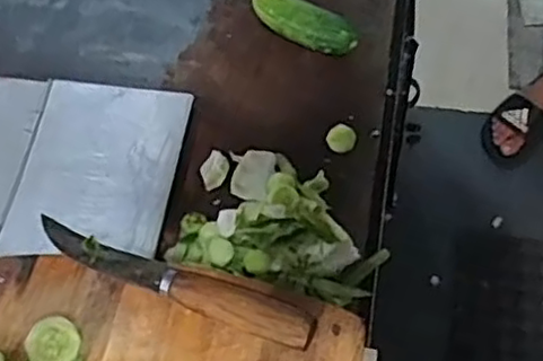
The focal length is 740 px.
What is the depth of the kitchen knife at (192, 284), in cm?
51.7
